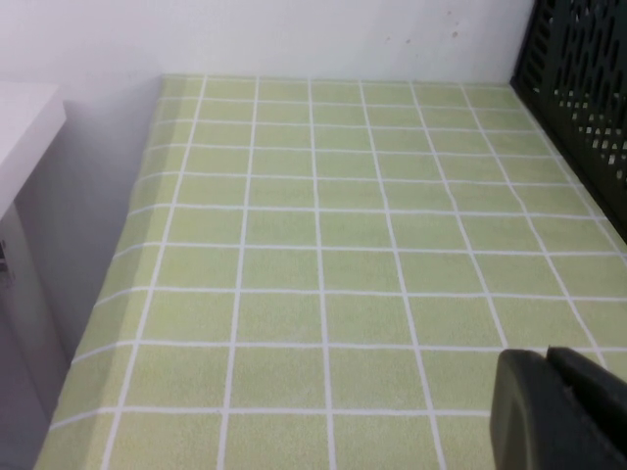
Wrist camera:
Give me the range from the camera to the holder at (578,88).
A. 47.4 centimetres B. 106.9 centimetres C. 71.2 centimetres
A
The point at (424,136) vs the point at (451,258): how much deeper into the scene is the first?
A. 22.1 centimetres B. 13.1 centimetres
B
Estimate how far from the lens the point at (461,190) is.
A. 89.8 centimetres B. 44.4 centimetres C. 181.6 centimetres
B
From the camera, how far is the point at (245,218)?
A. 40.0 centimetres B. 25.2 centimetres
A
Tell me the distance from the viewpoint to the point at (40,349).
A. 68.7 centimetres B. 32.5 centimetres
A
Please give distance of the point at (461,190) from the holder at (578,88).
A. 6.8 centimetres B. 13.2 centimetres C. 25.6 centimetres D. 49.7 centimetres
B
